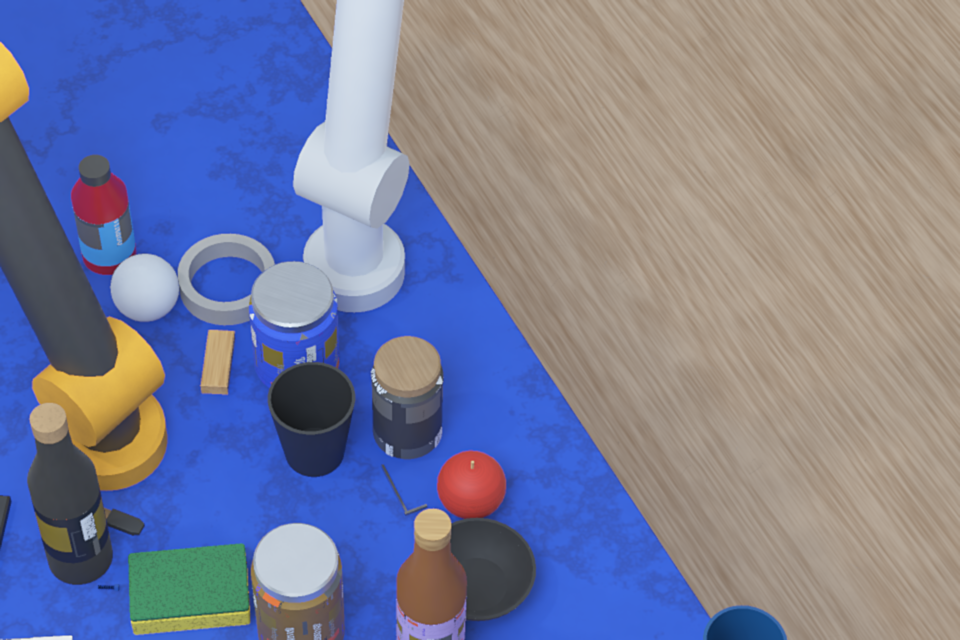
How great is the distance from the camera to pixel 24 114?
7.733ft

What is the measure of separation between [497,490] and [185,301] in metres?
0.39

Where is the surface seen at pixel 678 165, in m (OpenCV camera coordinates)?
(0.289, -0.225, 3.218)

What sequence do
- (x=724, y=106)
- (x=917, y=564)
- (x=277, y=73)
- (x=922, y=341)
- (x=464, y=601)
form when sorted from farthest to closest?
(x=724, y=106), (x=922, y=341), (x=917, y=564), (x=277, y=73), (x=464, y=601)

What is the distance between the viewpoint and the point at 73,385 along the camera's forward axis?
6.482 ft

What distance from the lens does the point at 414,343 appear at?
204.6 cm

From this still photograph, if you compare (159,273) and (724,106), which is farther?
(724,106)

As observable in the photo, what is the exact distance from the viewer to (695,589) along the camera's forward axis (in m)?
2.80

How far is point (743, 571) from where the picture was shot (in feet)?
9.25

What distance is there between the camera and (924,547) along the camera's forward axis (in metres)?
2.85

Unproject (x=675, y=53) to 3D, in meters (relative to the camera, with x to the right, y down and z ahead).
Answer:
(0.296, -0.404, 3.350)

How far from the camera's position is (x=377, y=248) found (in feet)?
7.16

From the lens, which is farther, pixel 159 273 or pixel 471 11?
pixel 471 11

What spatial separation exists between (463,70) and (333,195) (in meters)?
1.26

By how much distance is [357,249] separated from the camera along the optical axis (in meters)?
2.16

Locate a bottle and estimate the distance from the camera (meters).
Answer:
(67,501), 1.910 meters

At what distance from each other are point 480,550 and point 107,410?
1.198 ft

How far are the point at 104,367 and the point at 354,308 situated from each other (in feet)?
1.01
